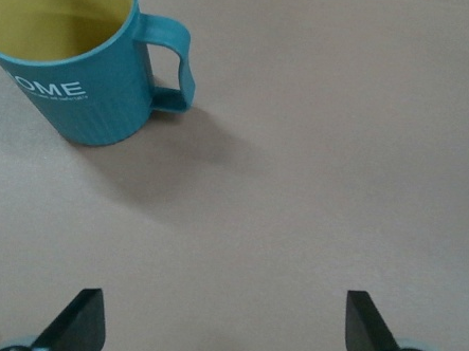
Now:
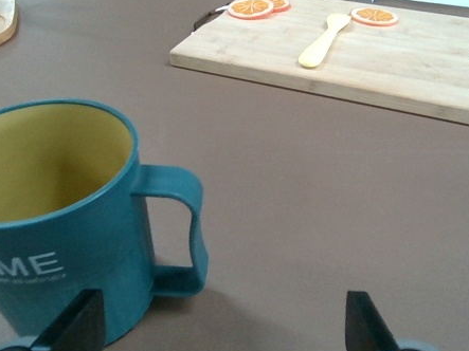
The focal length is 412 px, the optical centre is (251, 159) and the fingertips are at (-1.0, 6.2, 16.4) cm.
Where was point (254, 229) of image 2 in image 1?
[237, 61]
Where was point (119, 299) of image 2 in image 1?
[126, 112]
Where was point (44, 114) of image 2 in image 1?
out of view
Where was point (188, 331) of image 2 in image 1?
[178, 137]
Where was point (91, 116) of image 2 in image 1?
out of view
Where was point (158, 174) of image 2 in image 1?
[154, 25]
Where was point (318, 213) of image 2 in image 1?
[295, 52]
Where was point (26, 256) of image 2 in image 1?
[59, 83]
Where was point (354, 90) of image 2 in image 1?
out of view
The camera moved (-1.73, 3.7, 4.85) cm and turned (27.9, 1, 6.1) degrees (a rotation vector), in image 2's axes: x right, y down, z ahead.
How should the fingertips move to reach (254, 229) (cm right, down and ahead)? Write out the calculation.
Same point in image 1: (237, 61)
Lens distortion: small
Corrected for the turn = (237, 61) rotated by (-27.9, -1, -6.1) degrees = (230, 268)
Shift in y = 268 - 229 = 39 px
Pixels from centre = 268 - 159 = 109 px
Depth = (focal length * move down - pixels from centre * move ahead) / shift = (412 * 3.7 - 109 * 4.85) / 39 = (1524.4 - 528.65) / 39 = 995.75 / 39 = 25.5 cm
Right of the camera = (x - centre x) * depth / focal length = (254 - 251) * 25.5 / 412 = 0.2 cm
Down from the camera = (y - centre y) * depth / focal length = (229 - 159) * 25.5 / 412 = 4.3 cm
Offset = (right, down, depth) - fingertips = (0.2, 4.3, 25.5) - (-1.0, 6.2, 16.4) = (1.2, -1.9, 9.1) cm
Would the fingertips close on that exact spot? no
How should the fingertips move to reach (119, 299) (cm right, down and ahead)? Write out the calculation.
Same point in image 1: (126, 112)
Lens distortion: small
Corrected for the turn = (126, 112) rotated by (-27.9, -1, -6.1) degrees = (115, 336)
Shift in y = 336 - 299 = 37 px
Pixels from centre = 336 - 159 = 177 px
Depth = (focal length * move down - pixels from centre * move ahead) / shift = (412 * 3.7 - 177 * 4.85) / 37 = (1524.4 - 858.45) / 37 = 665.95 / 37 = 18.0 cm
Right of the camera = (x - centre x) * depth / focal length = (119 - 251) * 18.0 / 412 = -5.8 cm
Down from the camera = (y - centre y) * depth / focal length = (299 - 159) * 18.0 / 412 = 6.1 cm
Offset = (right, down, depth) - fingertips = (-5.8, 6.1, 18.0) - (-1.0, 6.2, 16.4) = (-4.8, -0.1, 1.6) cm
Would the fingertips close on that exact spot? maybe
